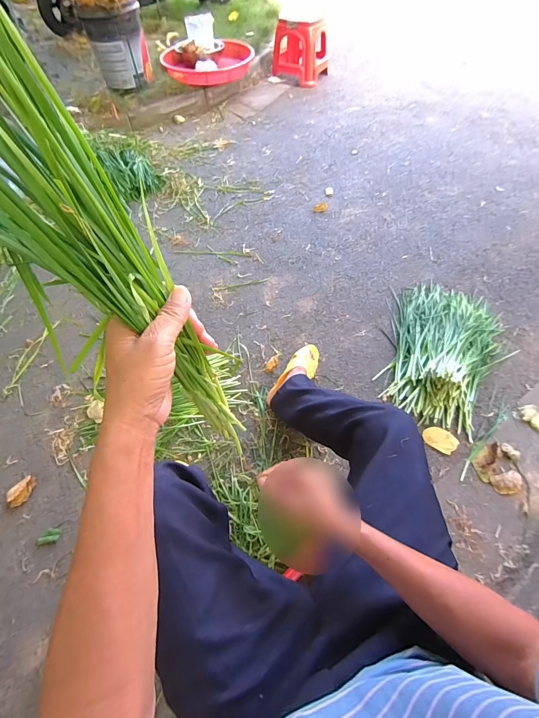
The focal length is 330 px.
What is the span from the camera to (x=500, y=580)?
2.436ft

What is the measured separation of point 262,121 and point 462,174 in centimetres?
106.9

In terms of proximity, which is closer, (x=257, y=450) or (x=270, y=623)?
(x=270, y=623)

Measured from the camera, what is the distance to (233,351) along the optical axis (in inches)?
41.82

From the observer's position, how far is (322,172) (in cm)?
155.2

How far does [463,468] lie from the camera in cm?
87.5

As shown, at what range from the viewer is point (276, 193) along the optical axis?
148.7 centimetres

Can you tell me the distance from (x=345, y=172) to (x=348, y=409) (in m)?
1.315

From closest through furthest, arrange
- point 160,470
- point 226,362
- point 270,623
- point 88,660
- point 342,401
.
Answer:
point 88,660 < point 270,623 < point 160,470 < point 342,401 < point 226,362

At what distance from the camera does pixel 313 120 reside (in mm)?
1789

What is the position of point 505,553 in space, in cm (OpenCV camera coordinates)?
(55.6, 45.7, 76.6)

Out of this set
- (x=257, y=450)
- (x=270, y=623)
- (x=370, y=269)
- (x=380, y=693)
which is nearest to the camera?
(x=380, y=693)

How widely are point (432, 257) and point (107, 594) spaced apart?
139.2cm

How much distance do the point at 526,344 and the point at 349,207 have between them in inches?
33.84

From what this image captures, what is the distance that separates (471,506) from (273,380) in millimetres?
615

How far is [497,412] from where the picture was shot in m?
0.953

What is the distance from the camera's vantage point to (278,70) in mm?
2085

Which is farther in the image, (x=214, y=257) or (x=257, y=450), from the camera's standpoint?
(x=214, y=257)

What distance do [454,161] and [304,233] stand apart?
33.64 inches

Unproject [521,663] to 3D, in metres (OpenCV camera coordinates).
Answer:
(0.232, 0.281, 0.300)

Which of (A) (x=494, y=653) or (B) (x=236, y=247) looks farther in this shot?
(B) (x=236, y=247)

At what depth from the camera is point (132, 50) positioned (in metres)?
1.615

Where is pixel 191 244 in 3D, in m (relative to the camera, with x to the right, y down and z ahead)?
(-0.313, -0.460, 1.328)
